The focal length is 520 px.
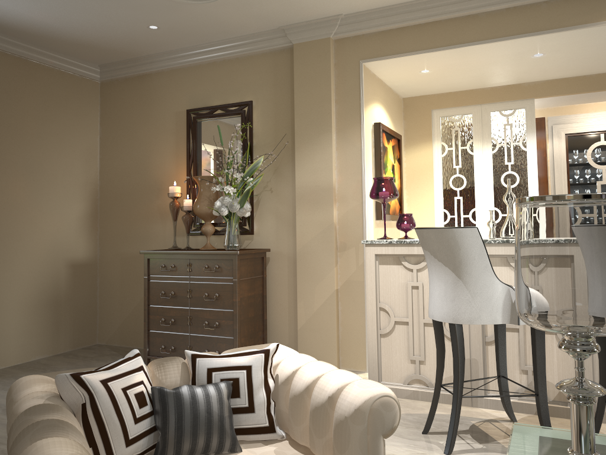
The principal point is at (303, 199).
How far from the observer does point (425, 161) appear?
4428 millimetres

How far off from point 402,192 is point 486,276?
6.66ft

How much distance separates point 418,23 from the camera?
3.40 metres

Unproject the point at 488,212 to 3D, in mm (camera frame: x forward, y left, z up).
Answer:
(4200, -1487, -104)

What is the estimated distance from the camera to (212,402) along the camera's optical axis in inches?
53.4

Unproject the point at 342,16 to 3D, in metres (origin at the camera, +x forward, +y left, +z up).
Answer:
(3.56, -0.27, 1.24)

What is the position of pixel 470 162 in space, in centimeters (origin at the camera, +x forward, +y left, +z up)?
(429, -137, 30)

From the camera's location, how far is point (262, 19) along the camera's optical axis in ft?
11.8

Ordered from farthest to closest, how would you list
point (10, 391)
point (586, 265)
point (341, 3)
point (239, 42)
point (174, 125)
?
point (174, 125), point (239, 42), point (341, 3), point (10, 391), point (586, 265)

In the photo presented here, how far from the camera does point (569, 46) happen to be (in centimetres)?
331

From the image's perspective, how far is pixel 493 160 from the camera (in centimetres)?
421

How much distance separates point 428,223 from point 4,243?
3.25m

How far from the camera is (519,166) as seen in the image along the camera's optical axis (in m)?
4.13

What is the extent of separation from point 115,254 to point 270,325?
1563 mm

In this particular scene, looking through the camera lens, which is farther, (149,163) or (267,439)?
(149,163)

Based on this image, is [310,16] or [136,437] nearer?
[136,437]

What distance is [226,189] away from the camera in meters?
3.48

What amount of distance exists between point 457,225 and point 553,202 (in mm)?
3324

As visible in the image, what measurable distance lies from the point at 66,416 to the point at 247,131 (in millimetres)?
2953

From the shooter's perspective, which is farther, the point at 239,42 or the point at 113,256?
the point at 113,256

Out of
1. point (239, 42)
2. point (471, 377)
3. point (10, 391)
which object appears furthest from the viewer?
point (239, 42)

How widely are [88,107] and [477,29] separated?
318 centimetres

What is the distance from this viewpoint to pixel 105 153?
453cm
